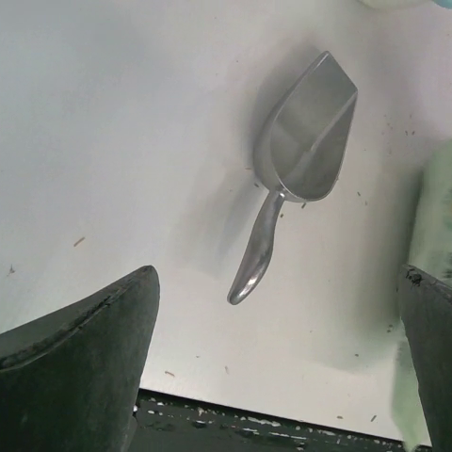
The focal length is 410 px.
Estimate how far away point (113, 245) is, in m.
0.276
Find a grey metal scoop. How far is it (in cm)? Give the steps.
Location: (300, 146)
Endpoints: (256, 172), (330, 190)
Span in the image = √((330 - 256)² + (190 - 172)²) = 76 px
Actual span ≈ 6.6 cm
Distance = focal length × actual span / span in the image = 410 × 6.6 / 76 = 35.6 cm
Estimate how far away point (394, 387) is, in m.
0.473
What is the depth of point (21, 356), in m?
0.072
